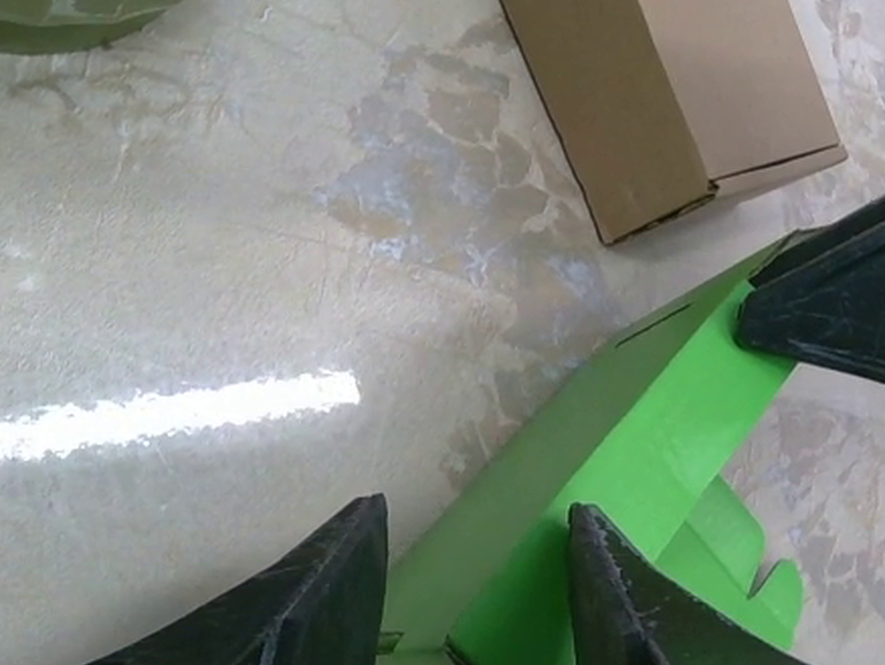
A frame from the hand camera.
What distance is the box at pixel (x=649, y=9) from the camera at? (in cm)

~24.2 cm

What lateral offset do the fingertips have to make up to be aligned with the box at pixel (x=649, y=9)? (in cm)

Right by 4.9 cm

